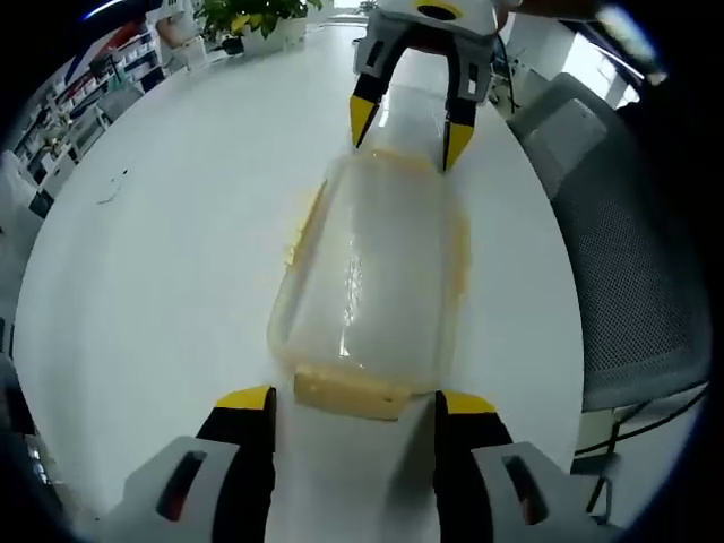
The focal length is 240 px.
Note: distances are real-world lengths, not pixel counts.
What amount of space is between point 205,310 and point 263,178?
0.123 meters

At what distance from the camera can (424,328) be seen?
144 millimetres

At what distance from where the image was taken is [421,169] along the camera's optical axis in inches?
7.87

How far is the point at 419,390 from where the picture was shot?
129mm

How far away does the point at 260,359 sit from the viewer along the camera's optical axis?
0.432ft

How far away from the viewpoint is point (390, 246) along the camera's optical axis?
16.5 cm

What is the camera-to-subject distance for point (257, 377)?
127 mm

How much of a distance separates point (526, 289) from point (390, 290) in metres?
0.116

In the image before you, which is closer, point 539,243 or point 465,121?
point 465,121

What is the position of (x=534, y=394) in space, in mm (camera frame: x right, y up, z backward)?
(131, -84, -127)

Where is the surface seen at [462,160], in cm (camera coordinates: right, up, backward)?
(11.0, 12.8, -21.4)

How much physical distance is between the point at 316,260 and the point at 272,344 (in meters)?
0.062

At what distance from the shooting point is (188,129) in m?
0.237

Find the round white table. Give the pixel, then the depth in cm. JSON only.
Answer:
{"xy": [158, 260], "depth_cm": 15.3}

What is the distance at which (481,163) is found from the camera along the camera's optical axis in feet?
0.711

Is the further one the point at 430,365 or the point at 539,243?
the point at 539,243

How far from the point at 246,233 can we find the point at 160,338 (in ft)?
0.351

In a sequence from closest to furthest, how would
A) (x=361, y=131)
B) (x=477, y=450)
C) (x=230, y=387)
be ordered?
1. (x=477, y=450)
2. (x=230, y=387)
3. (x=361, y=131)
